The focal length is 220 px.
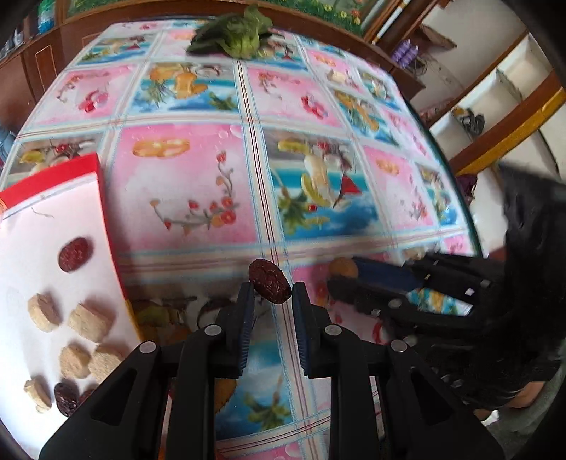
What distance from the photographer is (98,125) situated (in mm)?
150

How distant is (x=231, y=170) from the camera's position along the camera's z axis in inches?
7.23

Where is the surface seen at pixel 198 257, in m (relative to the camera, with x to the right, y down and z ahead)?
(-0.052, 0.018, 0.149)

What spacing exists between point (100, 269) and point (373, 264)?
0.626 ft

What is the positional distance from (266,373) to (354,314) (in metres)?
0.092

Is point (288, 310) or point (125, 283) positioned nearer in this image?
point (125, 283)

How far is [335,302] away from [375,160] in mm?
209

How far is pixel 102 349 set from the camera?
0.088 metres

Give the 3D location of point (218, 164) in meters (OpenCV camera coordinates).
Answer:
(-0.048, -0.060, 0.181)

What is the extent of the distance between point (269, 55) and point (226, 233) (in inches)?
13.84

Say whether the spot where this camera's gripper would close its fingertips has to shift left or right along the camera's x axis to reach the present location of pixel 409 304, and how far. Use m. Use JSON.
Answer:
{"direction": "right", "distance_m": 0.076}

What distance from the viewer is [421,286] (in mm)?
119

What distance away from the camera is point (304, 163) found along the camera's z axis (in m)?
0.216

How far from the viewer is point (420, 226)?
0.259m

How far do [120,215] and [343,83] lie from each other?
1.440ft

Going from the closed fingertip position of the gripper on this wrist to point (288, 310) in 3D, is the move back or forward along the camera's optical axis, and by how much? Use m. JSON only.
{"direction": "forward", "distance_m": 0.026}

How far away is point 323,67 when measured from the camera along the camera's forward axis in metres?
0.346

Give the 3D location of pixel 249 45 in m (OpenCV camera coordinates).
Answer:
(-0.033, -0.277, 0.233)

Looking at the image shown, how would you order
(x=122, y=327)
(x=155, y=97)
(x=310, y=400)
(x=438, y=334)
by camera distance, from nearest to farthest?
(x=438, y=334) < (x=122, y=327) < (x=310, y=400) < (x=155, y=97)

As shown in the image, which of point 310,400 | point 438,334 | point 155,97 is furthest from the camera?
point 155,97

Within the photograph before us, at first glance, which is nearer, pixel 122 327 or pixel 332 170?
pixel 122 327

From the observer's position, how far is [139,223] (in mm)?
141

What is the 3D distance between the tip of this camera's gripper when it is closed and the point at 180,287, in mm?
63

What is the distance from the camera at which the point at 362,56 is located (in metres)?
0.989

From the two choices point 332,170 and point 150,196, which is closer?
point 150,196

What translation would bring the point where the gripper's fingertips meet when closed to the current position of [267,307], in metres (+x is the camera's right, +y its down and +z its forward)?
(-0.003, 0.020, 0.022)

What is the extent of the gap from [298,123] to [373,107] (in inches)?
9.42
